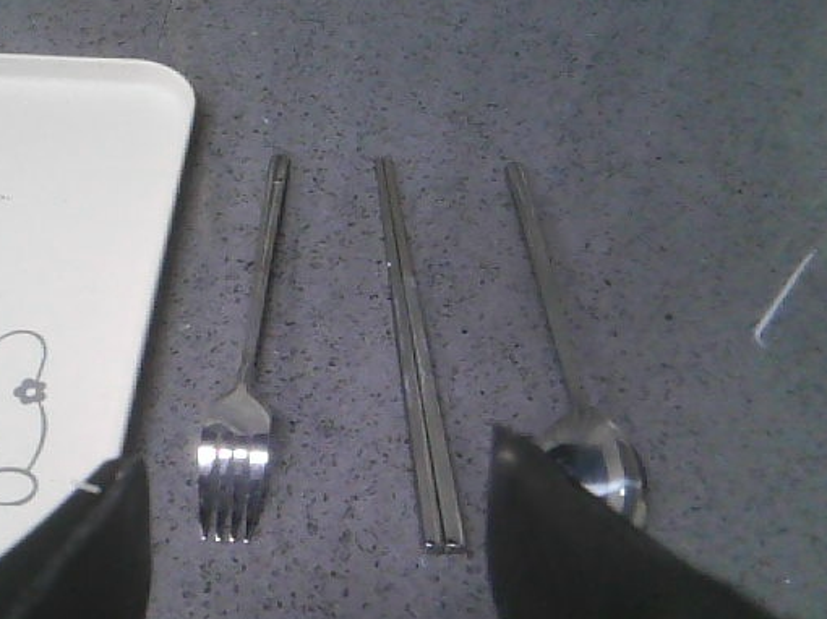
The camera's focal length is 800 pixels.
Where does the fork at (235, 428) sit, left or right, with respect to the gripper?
From what I can see, left.
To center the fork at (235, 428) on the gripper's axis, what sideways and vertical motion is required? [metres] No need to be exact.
To center the fork at (235, 428) on the tool axis, the gripper moves 0.03 m to the left and 0.08 m down.
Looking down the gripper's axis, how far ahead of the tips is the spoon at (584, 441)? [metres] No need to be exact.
0.15 m in the pointing direction.
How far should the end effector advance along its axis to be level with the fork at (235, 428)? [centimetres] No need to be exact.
Around 16 cm to go.
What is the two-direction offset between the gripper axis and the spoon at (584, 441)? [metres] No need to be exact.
The in-plane displacement from the gripper axis to the spoon at (584, 441) amounts to 0.10 m to the right and 0.08 m down.
